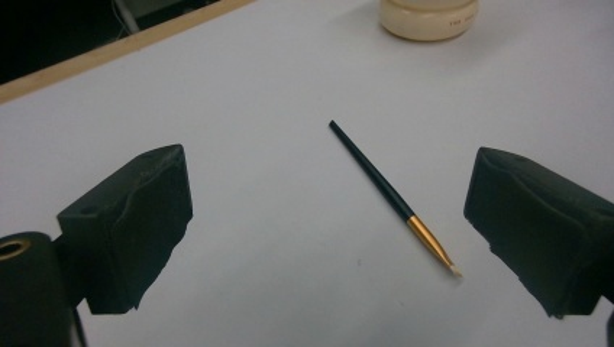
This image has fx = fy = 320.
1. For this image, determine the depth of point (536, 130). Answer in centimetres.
23.9cm.
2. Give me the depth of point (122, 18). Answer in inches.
58.3in.
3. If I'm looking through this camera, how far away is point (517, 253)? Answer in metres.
0.077m.
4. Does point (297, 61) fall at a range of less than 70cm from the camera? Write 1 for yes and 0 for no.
1
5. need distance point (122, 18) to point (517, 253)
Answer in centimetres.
184.8cm.
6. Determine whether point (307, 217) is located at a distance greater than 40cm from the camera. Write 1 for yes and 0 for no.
0
